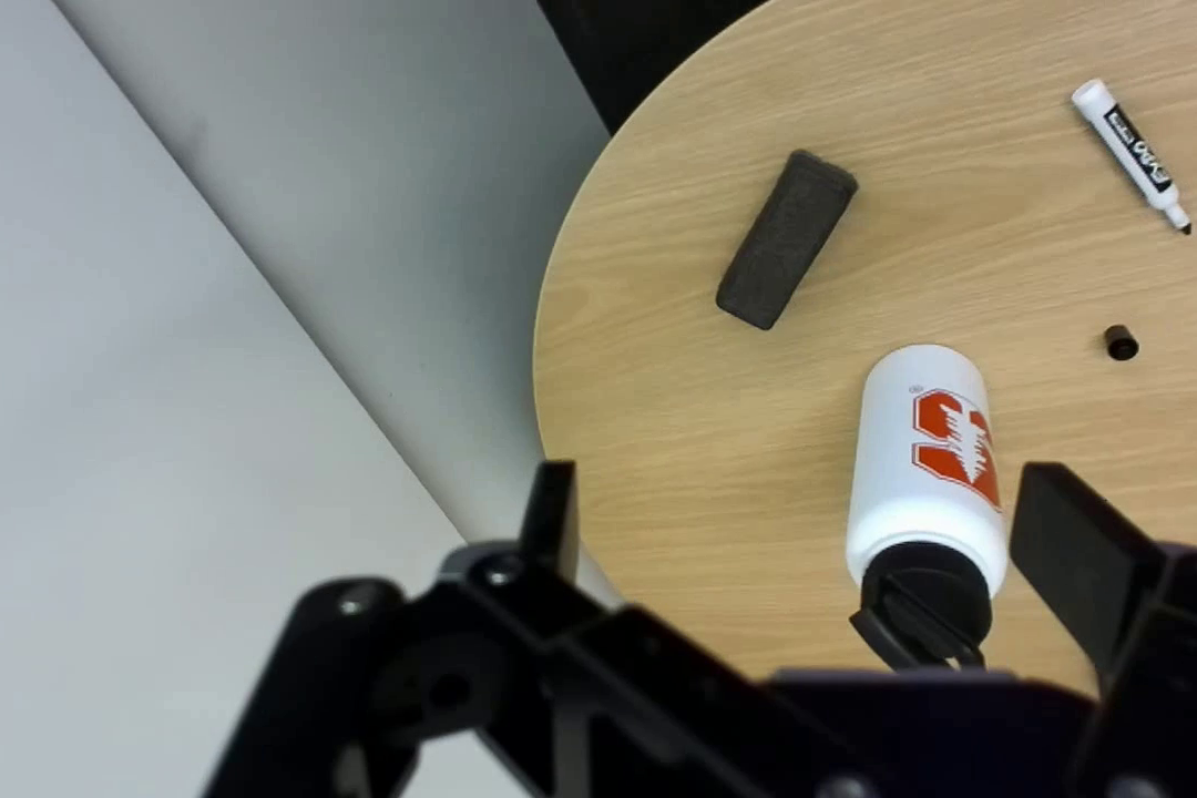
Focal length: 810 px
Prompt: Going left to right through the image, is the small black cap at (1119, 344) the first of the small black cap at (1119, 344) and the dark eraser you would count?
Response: No

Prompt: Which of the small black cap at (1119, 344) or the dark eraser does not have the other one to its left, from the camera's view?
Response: The dark eraser

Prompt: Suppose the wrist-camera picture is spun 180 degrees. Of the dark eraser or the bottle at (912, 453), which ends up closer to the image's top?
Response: The bottle

